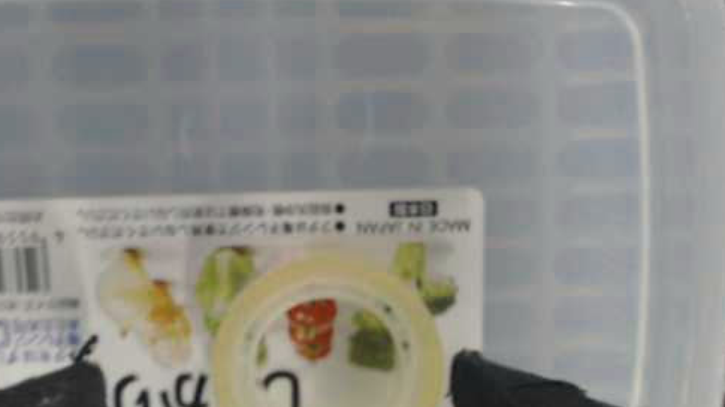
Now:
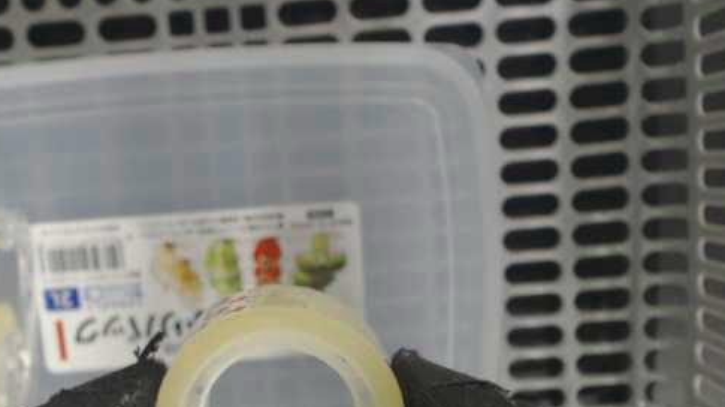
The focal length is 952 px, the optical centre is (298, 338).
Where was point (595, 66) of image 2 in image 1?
out of view
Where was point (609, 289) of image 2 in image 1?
out of view
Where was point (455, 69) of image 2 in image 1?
out of view
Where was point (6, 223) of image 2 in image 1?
out of view
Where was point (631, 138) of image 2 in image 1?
out of view
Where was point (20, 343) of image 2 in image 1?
out of view
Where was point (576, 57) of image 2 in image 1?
out of view
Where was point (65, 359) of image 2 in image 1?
out of view
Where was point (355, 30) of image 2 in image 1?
out of view
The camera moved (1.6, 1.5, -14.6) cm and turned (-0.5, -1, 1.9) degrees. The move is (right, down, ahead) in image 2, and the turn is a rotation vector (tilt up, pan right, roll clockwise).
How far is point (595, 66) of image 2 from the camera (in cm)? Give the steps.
Match in image 1: out of view, so can't triangulate
Estimated depth ≈ 37.2 cm
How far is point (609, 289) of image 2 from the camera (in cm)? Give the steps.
Match in image 1: out of view, so can't triangulate
Estimated depth ≈ 39.7 cm
